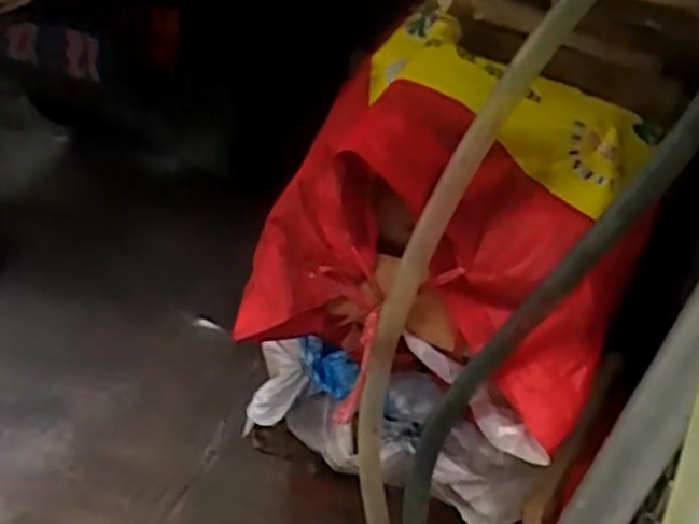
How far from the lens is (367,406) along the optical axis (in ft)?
1.991

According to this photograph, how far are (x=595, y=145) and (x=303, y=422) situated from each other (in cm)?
40.2

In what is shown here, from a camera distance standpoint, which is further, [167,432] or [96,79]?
[96,79]

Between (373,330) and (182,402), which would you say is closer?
(373,330)

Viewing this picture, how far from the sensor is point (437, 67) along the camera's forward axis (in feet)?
1.915

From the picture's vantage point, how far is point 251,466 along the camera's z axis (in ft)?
3.621

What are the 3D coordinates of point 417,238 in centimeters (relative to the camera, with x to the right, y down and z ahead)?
(4.7, -1.7, 53.4)

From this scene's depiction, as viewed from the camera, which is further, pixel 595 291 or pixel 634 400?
pixel 595 291

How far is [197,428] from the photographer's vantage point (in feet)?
3.978

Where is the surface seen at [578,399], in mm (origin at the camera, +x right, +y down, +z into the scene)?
(159, 96, 532)

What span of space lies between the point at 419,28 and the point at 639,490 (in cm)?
40.4

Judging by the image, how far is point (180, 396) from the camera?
4.614 feet

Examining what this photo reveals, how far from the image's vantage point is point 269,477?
1.090m

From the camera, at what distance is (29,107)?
86.12 inches

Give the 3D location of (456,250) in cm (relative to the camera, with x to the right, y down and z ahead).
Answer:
(7.7, -0.9, 55.2)

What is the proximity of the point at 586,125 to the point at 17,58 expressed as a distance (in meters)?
1.741

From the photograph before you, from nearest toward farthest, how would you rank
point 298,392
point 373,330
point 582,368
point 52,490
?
1. point 582,368
2. point 373,330
3. point 298,392
4. point 52,490

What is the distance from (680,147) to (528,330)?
15.3cm

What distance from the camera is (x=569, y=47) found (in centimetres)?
57.7

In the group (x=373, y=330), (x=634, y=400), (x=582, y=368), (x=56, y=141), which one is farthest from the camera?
(x=56, y=141)

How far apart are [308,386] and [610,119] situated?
1.214 ft

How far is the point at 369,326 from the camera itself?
1.932 ft

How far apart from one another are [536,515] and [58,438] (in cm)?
85.3
